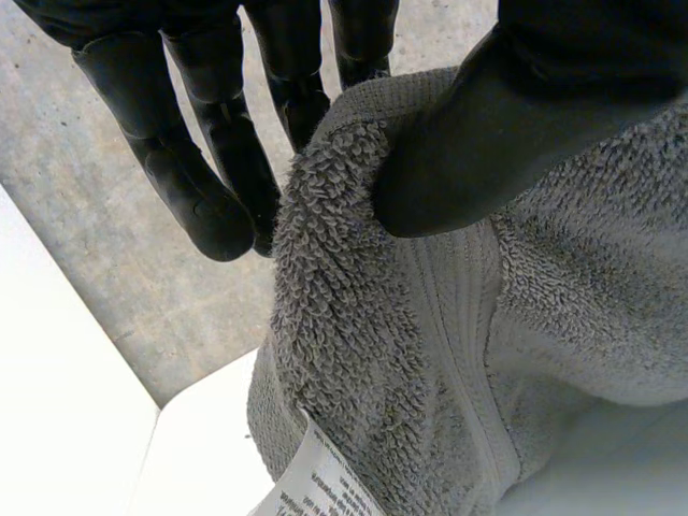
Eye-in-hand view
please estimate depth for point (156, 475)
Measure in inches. roughly 21.2 inches
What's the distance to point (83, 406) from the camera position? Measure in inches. roughly 20.8 inches
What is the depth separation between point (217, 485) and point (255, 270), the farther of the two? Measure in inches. roughly 10.8 inches
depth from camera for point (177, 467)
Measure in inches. roughly 21.1 inches
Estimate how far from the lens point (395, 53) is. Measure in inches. roughly 29.2 inches
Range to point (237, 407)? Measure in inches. roughly 24.0 inches
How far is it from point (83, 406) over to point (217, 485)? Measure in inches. roughly 8.1 inches
